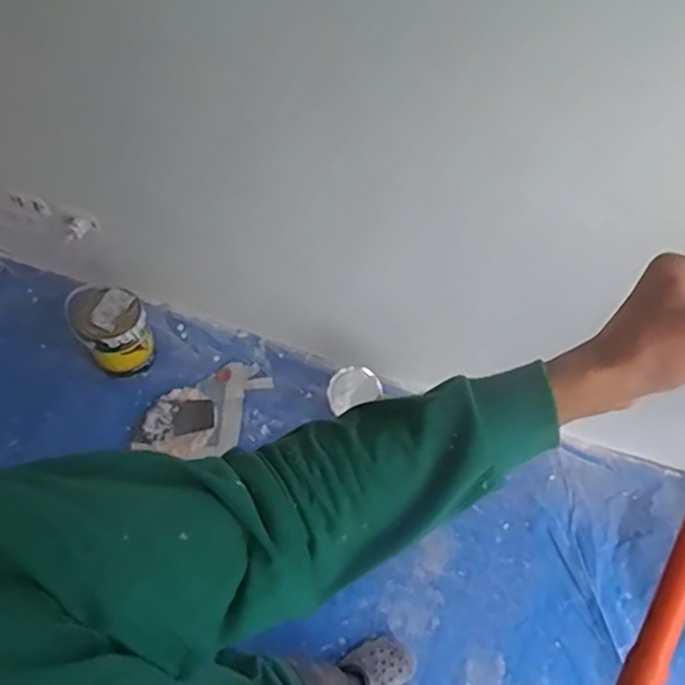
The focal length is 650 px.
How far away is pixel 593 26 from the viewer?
1363mm

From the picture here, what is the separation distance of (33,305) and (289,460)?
1646mm

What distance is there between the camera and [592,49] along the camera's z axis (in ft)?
4.54

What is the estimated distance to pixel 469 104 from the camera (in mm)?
1587

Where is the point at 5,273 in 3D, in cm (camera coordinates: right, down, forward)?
(-96.3, -19.9, 185.2)

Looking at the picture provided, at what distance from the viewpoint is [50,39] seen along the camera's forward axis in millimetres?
1558

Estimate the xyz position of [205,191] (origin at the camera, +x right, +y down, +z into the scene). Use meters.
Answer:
(-0.386, -0.424, 1.824)

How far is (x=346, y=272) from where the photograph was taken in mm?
1840

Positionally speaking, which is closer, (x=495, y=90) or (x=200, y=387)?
(x=495, y=90)

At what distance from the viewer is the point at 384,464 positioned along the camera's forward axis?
408 millimetres

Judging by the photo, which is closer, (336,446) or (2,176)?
(336,446)

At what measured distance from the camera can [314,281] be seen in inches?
73.17

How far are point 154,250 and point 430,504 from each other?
1605mm

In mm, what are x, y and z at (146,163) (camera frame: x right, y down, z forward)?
(-538, -491, 1781)

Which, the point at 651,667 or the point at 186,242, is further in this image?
the point at 186,242

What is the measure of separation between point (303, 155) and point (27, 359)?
0.95m

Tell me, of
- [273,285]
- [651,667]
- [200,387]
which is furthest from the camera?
[273,285]

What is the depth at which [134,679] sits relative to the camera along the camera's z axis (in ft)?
0.89

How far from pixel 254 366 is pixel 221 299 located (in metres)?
0.27

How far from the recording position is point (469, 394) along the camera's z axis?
398 millimetres

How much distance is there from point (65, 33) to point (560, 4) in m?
1.15

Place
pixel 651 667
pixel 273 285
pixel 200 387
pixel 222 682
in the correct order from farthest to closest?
pixel 273 285, pixel 200 387, pixel 222 682, pixel 651 667

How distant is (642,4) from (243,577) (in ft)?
4.54
